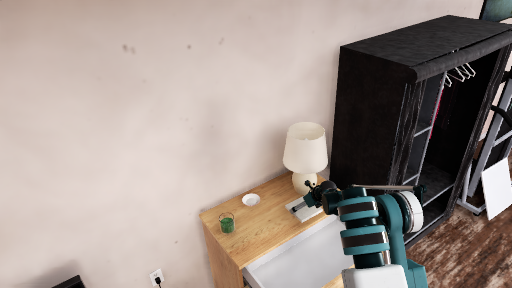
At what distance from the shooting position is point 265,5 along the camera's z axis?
1626mm

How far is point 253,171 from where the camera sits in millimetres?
2074

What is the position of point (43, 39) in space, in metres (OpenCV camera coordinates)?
(-0.749, -0.368, 1.179)

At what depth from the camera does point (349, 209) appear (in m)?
0.687

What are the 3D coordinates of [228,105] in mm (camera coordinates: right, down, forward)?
(-144, -202, 1753)

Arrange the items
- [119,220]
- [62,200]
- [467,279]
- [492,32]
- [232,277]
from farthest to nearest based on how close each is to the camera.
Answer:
1. [467,279]
2. [492,32]
3. [232,277]
4. [119,220]
5. [62,200]

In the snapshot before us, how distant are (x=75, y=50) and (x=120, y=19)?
20.4cm

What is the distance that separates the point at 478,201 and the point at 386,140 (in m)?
2.009

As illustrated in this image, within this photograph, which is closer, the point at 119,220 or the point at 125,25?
the point at 125,25

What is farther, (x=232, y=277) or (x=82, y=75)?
(x=232, y=277)

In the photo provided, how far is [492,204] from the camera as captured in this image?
3.029 m

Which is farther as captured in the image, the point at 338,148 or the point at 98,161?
the point at 338,148

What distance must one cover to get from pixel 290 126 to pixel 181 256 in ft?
3.360

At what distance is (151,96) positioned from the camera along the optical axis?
1.493m

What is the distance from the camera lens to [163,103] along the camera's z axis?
1.540m

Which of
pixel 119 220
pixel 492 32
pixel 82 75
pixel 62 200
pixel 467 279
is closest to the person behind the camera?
pixel 82 75

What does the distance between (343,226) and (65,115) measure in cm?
159.8

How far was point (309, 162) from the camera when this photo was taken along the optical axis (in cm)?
182.2

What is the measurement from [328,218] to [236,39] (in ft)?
3.864

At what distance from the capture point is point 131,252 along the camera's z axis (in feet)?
5.909

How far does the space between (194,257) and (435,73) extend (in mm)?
1732

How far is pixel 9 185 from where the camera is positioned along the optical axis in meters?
1.317

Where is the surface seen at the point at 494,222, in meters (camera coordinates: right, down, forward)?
(2.140, 0.704, 3.003)
